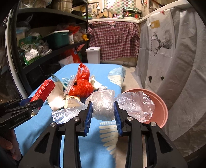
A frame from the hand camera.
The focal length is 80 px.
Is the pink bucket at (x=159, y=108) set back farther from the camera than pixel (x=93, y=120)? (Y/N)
Y
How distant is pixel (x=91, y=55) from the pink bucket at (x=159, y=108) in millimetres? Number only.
1056
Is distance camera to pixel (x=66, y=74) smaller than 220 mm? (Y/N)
N
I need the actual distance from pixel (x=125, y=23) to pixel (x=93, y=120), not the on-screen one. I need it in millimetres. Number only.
1305
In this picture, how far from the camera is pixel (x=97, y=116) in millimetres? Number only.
122
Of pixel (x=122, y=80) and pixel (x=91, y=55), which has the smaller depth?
pixel (x=122, y=80)
